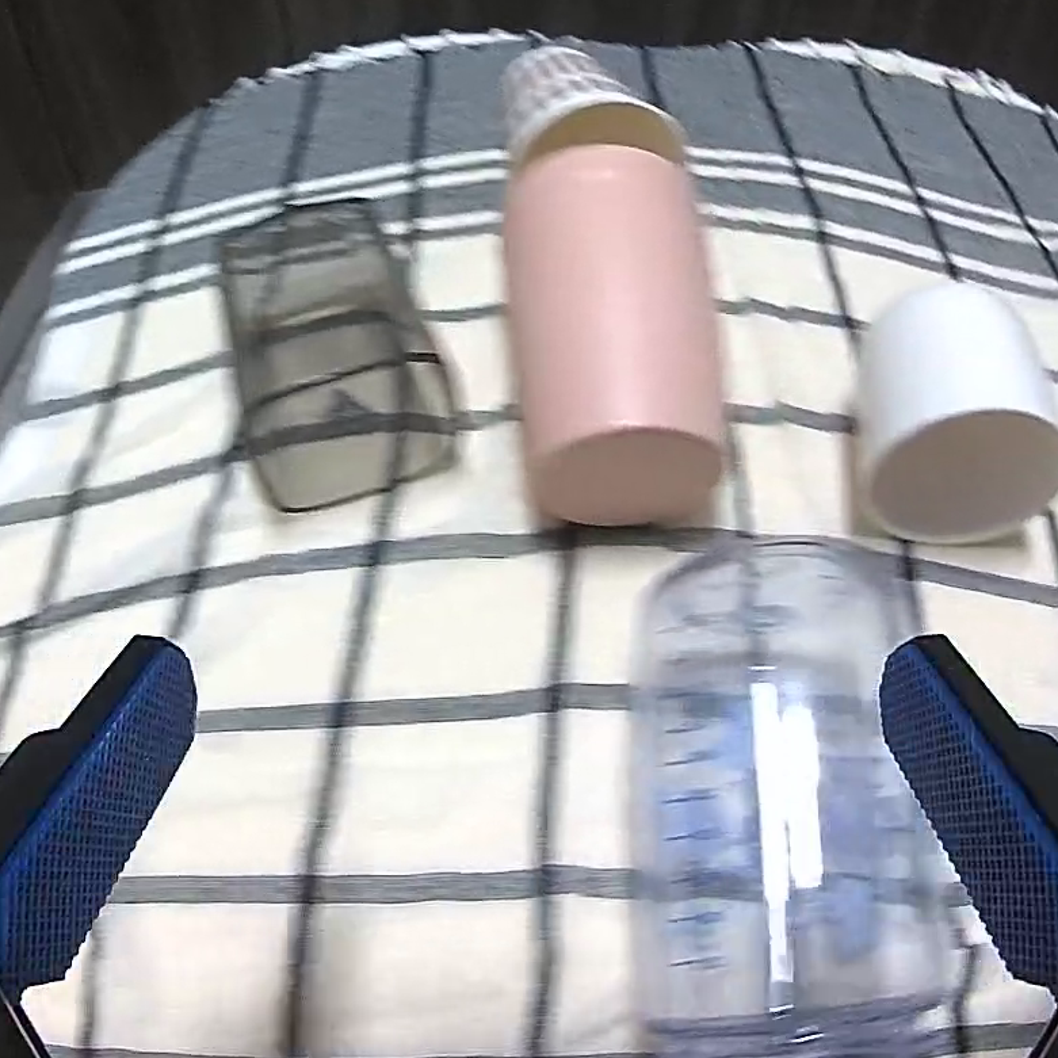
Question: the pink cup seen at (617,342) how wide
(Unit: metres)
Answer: About 0.061 metres, judging by the image.

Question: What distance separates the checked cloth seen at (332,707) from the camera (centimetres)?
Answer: Looks like 22.0 centimetres.

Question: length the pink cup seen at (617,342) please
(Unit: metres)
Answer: Approximately 0.121 metres.

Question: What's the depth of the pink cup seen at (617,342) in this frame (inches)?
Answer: Roughly 9.1 inches from the viewpoint.

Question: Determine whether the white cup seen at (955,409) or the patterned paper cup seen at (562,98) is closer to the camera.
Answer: The white cup sits closer.

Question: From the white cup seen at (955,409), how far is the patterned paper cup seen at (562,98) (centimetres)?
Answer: It's about 18.5 centimetres.

